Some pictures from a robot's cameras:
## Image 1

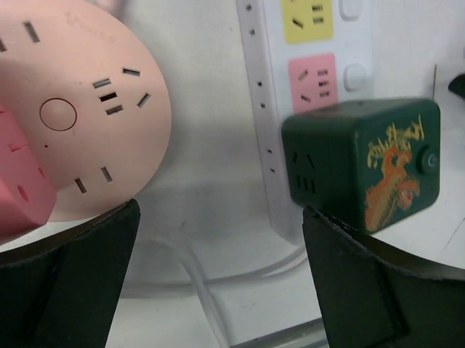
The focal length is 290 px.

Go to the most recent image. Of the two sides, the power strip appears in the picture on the right.
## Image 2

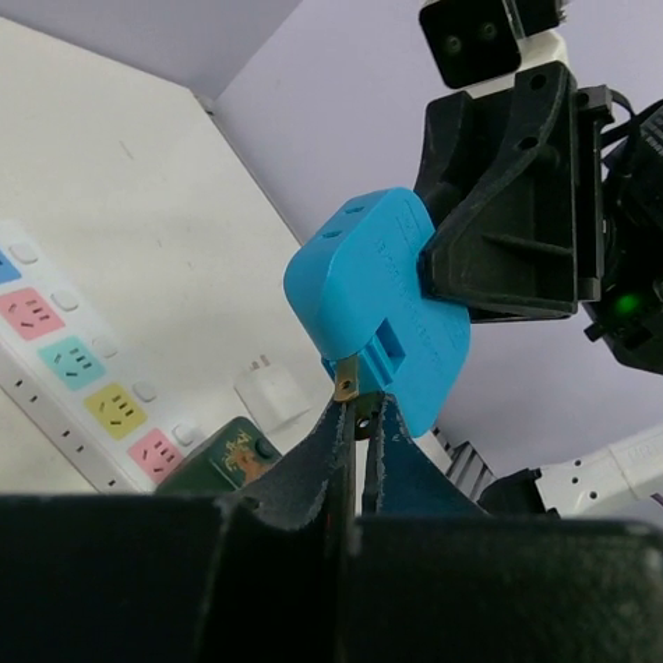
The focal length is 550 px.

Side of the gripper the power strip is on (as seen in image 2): left
